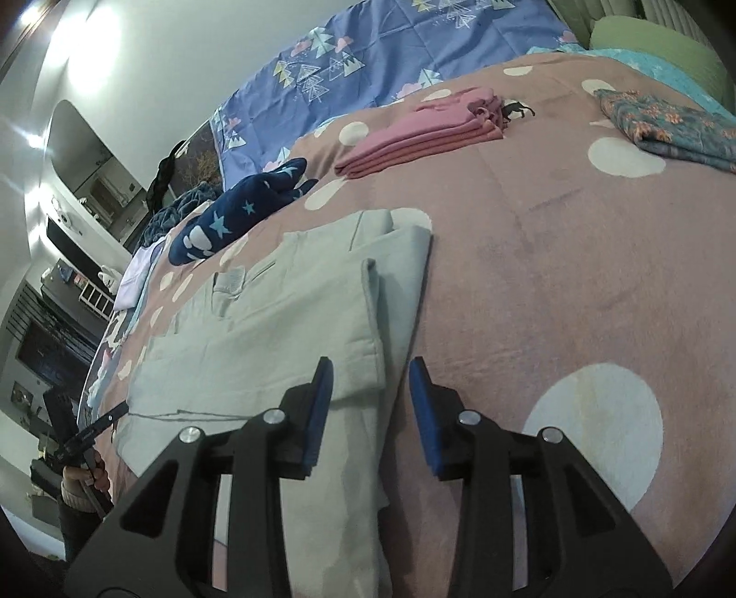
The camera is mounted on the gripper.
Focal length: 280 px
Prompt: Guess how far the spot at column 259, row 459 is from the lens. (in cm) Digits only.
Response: 6

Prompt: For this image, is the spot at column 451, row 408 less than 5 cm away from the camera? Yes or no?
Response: No.

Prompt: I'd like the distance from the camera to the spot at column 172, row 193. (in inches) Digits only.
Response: 49

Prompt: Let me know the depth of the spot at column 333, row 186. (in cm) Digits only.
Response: 34

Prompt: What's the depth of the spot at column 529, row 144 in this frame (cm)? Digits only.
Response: 20

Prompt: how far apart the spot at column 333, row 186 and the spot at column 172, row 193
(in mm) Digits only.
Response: 1464

